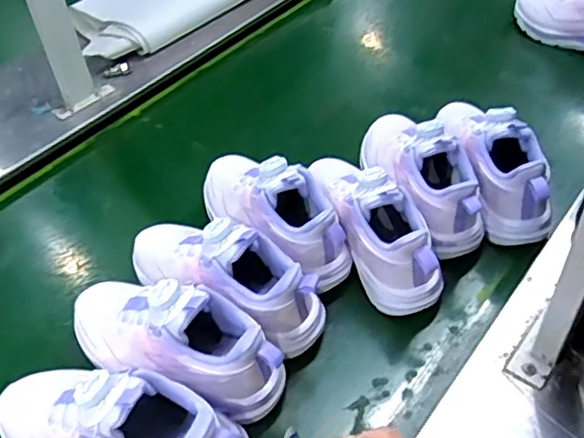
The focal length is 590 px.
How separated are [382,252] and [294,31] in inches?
21.04

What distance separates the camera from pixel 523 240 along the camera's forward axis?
2.011ft

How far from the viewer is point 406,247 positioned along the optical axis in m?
0.515

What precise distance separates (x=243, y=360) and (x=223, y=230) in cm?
12.2

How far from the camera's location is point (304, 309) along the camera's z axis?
527 mm

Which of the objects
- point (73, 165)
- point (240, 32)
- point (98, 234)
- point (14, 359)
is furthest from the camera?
point (240, 32)

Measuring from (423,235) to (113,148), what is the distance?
1.549 feet

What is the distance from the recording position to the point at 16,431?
477 mm

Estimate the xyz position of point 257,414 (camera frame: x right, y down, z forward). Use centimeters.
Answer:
(-2.8, 16.2, 49.0)

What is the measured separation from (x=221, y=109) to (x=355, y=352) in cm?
42.8

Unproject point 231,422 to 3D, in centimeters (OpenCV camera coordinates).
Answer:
(-4.8, 16.3, 47.3)

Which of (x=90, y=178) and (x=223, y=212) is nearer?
(x=223, y=212)

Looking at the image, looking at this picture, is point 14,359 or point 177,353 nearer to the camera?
point 177,353

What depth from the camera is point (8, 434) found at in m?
0.482

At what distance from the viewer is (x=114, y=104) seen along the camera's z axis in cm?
83.5

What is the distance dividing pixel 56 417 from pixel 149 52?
1.927ft

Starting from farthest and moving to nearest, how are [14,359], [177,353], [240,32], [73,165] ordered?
[240,32], [73,165], [14,359], [177,353]

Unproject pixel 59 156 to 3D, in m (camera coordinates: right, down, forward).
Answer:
(-0.309, -0.083, 0.785)

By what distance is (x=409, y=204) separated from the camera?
1.843 feet

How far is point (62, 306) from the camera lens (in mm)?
625

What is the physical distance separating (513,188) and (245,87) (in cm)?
43.7

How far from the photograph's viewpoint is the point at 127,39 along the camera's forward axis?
2.888ft

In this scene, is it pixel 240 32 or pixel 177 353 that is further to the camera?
pixel 240 32
